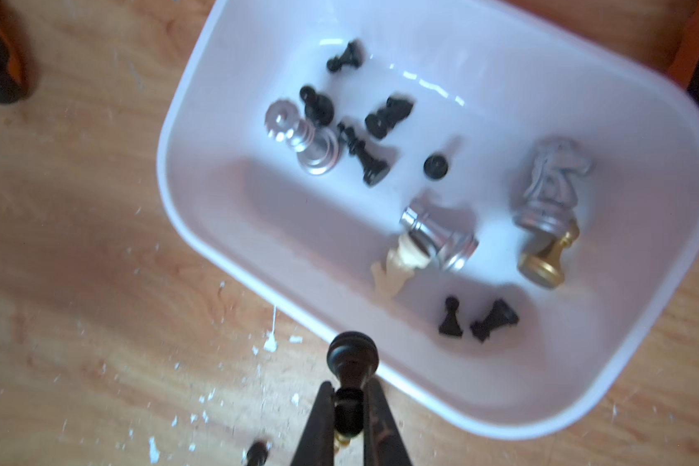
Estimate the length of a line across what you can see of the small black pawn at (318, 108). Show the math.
Actual span ~ 2.7 cm
Edges: (300, 91), (331, 120)
Span in the image = sqrt((331 - 300)**2 + (120 - 91)**2) = 42 px
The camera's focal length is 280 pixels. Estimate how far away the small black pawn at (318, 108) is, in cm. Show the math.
Distance = focal length * actual span / span in the image = 280 * 2.7 / 42 = 18.0 cm
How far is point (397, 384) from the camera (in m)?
0.134
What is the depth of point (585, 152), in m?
0.158
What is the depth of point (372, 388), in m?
0.091
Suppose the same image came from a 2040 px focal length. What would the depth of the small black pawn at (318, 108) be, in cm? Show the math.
Distance = focal length * actual span / span in the image = 2040 * 2.7 / 42 = 131.1 cm
